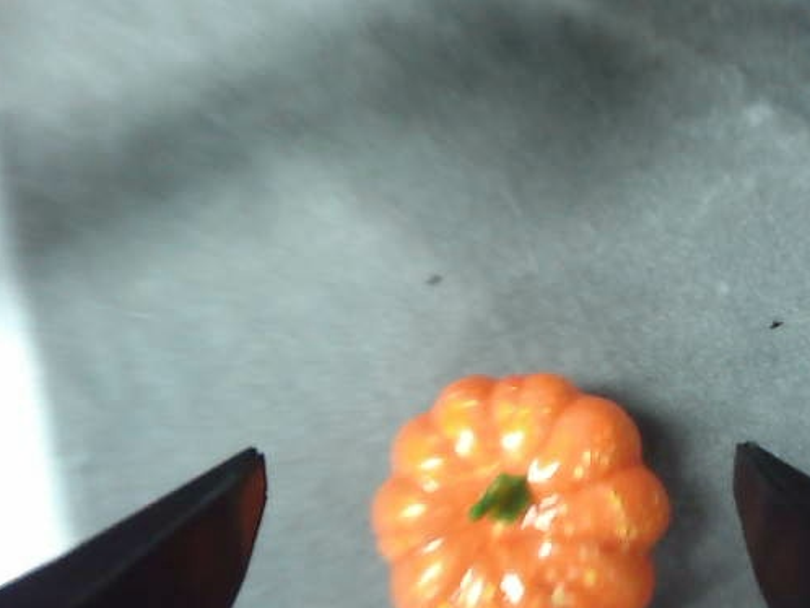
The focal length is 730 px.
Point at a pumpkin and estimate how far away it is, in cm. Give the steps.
Position in the image: (522, 542)
Edge pixels: (378, 490), (653, 550)
Apparent size = sqrt((653 - 378)**2 + (550 - 490)**2) = 281 px
Physical size ~ 7.9 cm
Distance = focal length * physical size / apparent size = 730 * 7.9 / 281 = 20.5 cm
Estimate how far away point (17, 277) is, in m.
0.301
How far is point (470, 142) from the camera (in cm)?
29.0
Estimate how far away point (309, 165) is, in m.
0.298
